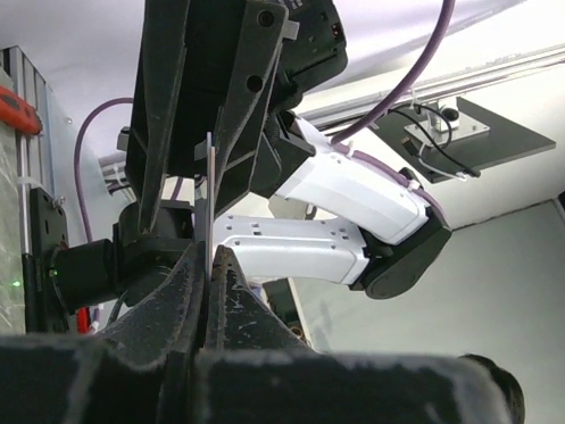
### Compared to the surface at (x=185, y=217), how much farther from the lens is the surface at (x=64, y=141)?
156 mm.

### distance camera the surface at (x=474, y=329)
Somewhere near 2824 mm.

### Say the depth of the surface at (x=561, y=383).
About 2744 mm.

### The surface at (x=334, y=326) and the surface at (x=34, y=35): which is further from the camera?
The surface at (x=334, y=326) is farther.

